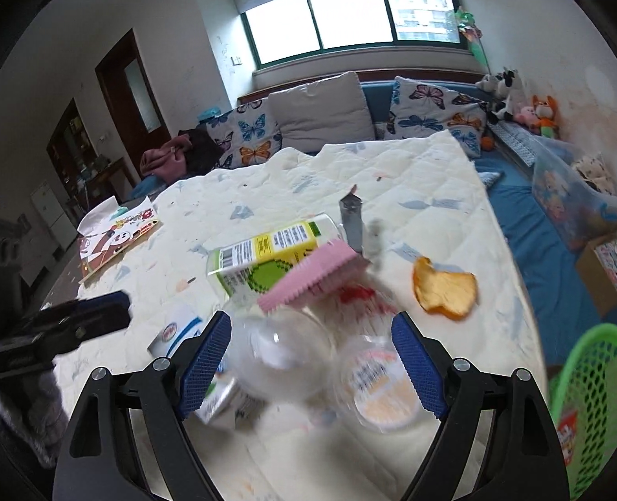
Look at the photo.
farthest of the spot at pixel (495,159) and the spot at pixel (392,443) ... spot at pixel (495,159)
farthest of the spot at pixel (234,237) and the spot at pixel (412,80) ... spot at pixel (412,80)
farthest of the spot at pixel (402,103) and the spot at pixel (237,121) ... spot at pixel (237,121)
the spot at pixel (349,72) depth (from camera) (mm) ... 1162
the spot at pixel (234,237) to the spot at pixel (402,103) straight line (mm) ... 1329
